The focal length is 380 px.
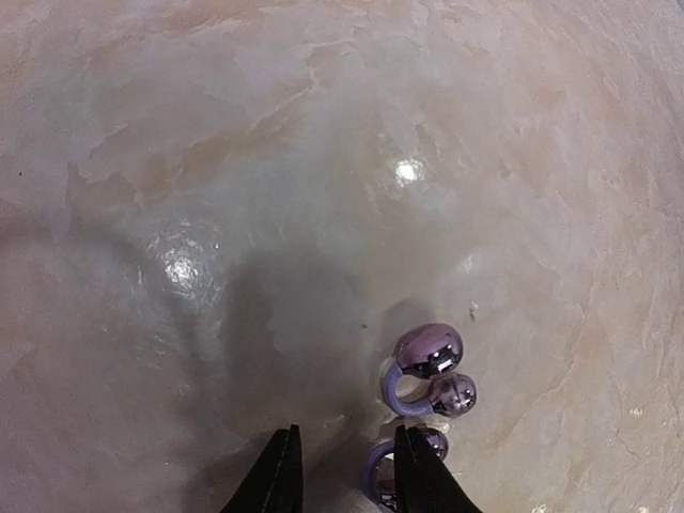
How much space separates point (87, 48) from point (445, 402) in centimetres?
15.9

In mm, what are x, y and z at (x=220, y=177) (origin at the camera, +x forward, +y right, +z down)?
(100, -34, -22)

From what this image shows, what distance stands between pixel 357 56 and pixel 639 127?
0.590ft

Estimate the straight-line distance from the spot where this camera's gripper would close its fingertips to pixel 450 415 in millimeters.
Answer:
31

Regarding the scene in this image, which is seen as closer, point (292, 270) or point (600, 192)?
point (292, 270)

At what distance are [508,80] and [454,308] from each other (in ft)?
0.322

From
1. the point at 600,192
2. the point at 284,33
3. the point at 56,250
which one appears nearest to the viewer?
the point at 56,250

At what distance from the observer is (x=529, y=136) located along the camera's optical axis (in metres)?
0.135

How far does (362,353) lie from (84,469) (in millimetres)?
91

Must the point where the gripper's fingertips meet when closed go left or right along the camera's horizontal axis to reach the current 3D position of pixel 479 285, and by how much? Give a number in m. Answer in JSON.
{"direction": "right", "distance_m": 0.044}

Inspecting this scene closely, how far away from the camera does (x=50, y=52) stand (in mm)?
87

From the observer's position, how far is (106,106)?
92 millimetres

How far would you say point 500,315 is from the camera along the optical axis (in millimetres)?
120

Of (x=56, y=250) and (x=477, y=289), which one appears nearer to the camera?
(x=56, y=250)

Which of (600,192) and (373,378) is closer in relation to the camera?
(373,378)

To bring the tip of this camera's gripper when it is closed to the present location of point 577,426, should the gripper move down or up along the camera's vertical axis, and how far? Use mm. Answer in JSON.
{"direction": "down", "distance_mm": 21}

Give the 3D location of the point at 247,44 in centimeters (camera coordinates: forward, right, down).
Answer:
(10.6, -3.1, -6.9)

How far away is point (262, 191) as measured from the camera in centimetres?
10.3

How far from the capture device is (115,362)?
0.086 metres

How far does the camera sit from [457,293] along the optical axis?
0.382 feet

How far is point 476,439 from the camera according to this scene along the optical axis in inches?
4.44

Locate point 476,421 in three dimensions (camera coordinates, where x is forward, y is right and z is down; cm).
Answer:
(11.4, 4.5, 5.5)

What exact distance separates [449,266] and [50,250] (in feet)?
0.394

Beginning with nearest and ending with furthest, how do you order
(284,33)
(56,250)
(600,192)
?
1. (56,250)
2. (284,33)
3. (600,192)

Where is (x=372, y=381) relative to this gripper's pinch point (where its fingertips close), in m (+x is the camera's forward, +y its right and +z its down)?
(0.011, 0.007, -0.015)

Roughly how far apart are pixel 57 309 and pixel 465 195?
13.1 cm

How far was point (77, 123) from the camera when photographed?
0.089 meters
